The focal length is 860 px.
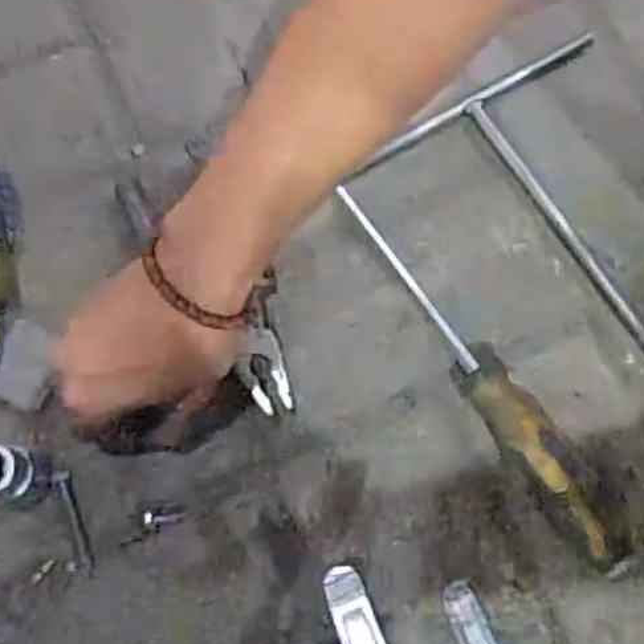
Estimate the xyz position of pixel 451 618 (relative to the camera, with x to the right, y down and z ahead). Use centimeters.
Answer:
(6.8, 15.4, 46.2)

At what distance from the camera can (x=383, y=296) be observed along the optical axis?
0.519m

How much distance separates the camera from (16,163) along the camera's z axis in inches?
22.49

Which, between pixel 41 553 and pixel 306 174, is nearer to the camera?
pixel 306 174

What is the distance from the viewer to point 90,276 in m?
0.549

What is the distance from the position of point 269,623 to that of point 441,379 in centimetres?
16.0

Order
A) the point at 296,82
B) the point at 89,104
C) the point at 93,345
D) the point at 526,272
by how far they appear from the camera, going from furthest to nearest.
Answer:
1. the point at 89,104
2. the point at 526,272
3. the point at 93,345
4. the point at 296,82

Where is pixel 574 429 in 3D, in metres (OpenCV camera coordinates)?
(0.146, 0.062, 0.495)

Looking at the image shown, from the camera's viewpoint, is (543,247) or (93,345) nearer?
(93,345)

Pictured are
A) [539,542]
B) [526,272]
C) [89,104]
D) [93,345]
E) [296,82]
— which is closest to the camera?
[296,82]

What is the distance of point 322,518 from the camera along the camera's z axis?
0.483 m

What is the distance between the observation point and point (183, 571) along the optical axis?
0.484 metres

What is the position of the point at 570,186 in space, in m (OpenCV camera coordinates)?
(0.161, -0.088, 0.543)

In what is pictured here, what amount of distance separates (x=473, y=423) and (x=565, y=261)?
118 millimetres

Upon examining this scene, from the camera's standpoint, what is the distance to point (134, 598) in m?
0.482

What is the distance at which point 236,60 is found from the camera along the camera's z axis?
0.576 metres

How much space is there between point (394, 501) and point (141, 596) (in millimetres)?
144

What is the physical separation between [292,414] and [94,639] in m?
0.154

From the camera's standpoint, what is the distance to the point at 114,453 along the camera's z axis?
1.646 feet

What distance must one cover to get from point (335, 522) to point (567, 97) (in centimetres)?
31.3

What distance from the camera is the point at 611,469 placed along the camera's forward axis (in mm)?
485

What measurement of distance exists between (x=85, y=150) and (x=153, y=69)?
7.2 centimetres

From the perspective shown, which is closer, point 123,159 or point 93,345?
point 93,345
